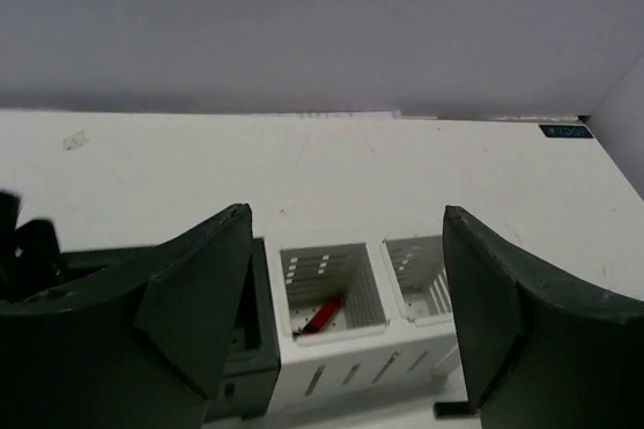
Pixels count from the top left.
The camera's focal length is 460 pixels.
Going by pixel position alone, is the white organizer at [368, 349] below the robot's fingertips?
yes
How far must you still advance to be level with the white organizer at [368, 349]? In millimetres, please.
approx. 24 millimetres
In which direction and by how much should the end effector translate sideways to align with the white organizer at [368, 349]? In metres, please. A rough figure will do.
0.01 metres right
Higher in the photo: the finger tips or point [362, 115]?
point [362, 115]
